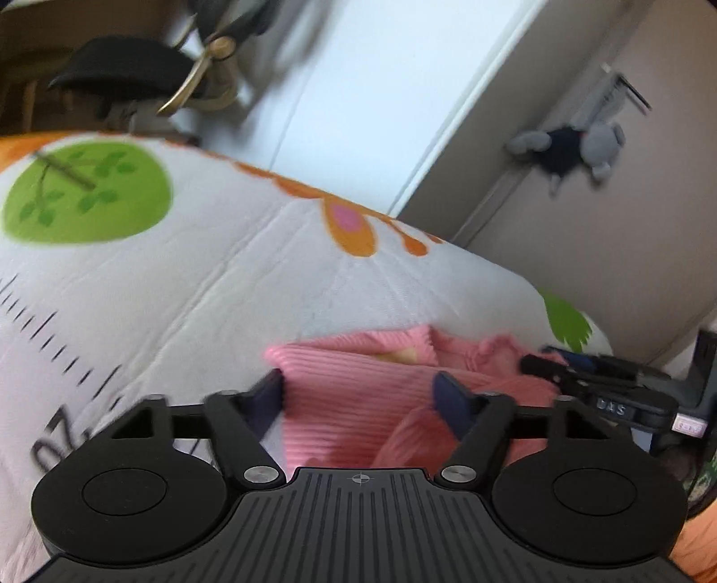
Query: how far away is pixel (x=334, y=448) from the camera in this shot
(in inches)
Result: 5.1
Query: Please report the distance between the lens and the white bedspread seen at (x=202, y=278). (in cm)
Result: 17.4
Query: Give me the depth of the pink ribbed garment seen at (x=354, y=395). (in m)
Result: 0.145
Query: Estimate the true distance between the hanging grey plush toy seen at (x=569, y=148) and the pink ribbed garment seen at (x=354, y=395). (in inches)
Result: 36.1
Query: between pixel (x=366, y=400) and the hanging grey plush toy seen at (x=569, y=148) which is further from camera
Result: hanging grey plush toy seen at (x=569, y=148)
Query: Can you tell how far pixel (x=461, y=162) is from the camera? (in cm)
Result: 66.6
